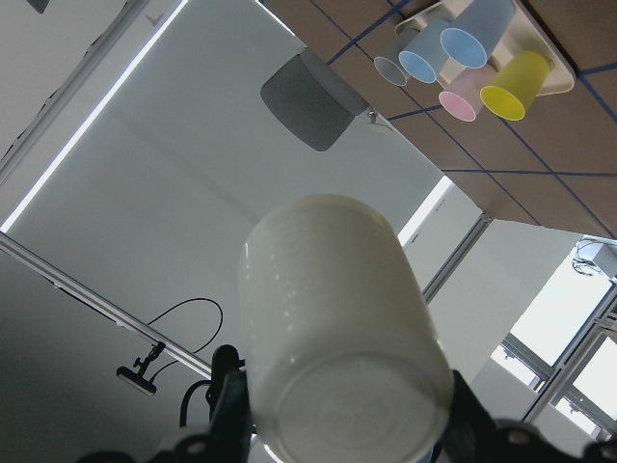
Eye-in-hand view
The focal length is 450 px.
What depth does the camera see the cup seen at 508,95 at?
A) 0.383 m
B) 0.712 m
B) 0.712 m
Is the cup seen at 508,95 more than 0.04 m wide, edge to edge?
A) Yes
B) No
A) Yes
